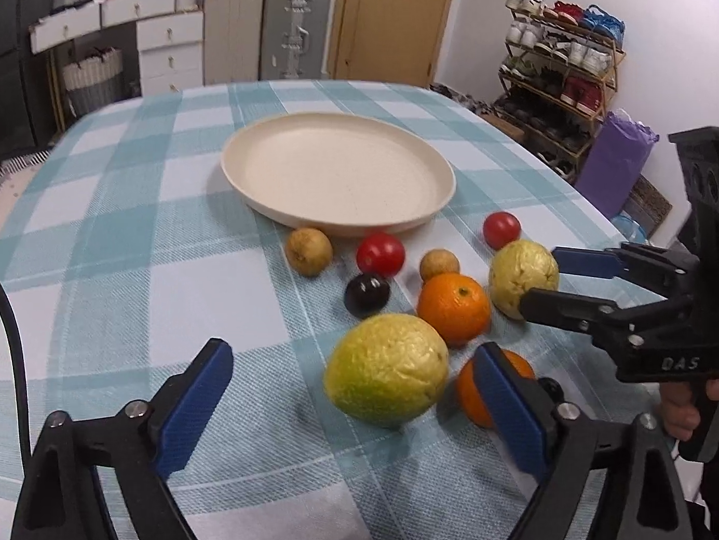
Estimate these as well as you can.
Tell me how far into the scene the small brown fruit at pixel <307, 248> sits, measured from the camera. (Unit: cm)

20 centimeters.

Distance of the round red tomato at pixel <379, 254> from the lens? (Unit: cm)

21 centimeters.

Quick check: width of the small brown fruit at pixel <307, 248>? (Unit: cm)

3 centimeters.

